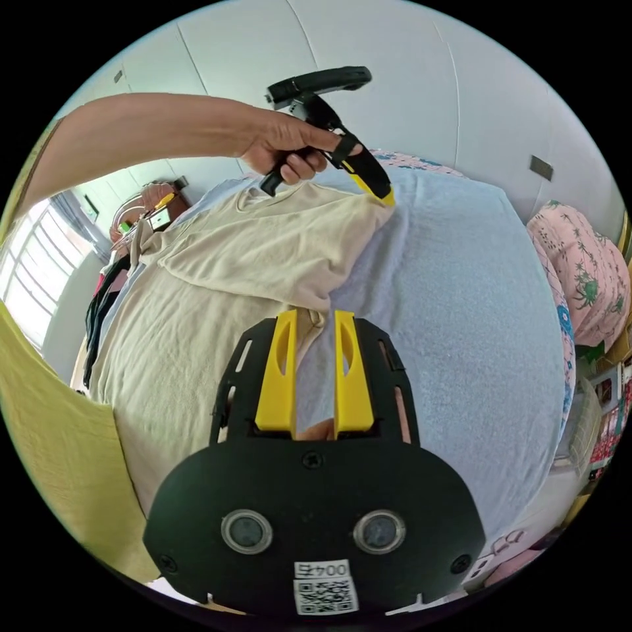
**Need depth of pixel [375, 421] from the camera. Answer in mm.**
60 mm

**Give the depth of pixel [382, 257] relative to the camera. Answer in mm.**
224 mm

**Find the distance between pixel [432, 201] and pixel [160, 354]. Answer in mm.**
560 mm

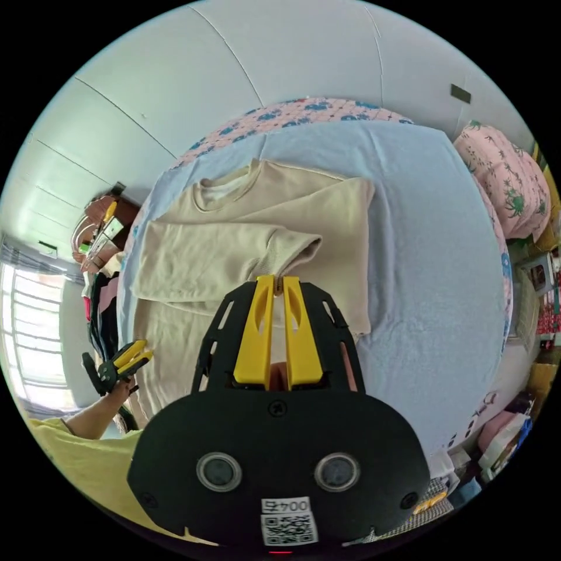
**Need depth of pixel [266, 173] from the camera. Answer in mm.**
300 mm

**Give the depth of pixel [334, 261] relative to the camera. Answer in mm.**
217 mm

**Find the distance between pixel [334, 261] and pixel [311, 348]. Answer in mm.**
171 mm

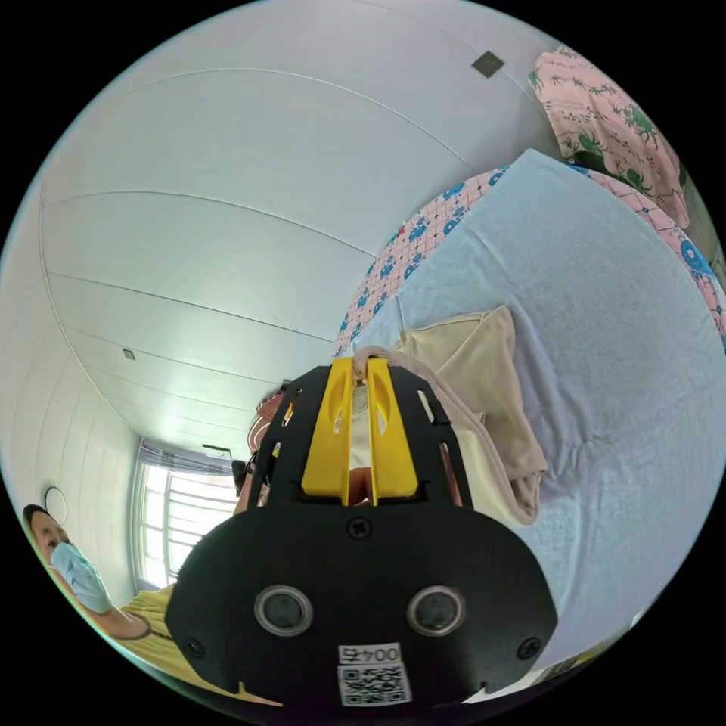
**Need depth of pixel [314, 243] from the camera. Answer in mm.**
739 mm

**Give the depth of pixel [535, 271] relative to the camera. Answer in mm.**
240 mm

**Find the distance between pixel [538, 370] and pixel [340, 336]. Answer in mm.**
831 mm

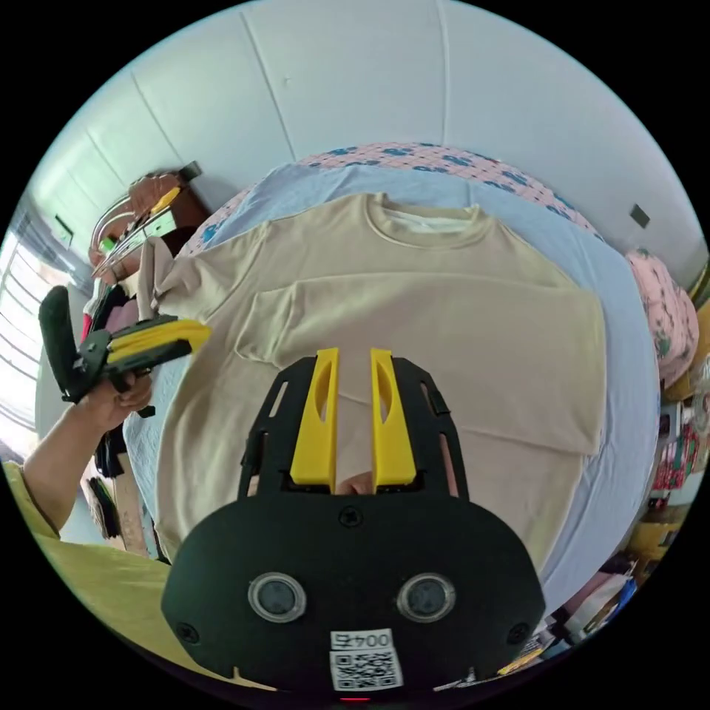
**Need depth of pixel [267, 273] from the camera. Answer in mm.**
285 mm

**Give the depth of pixel [347, 387] relative to the camera. Answer in mm.**
212 mm

**Find the distance between pixel [267, 273] and pixel [501, 243]. Answer in mm.**
372 mm

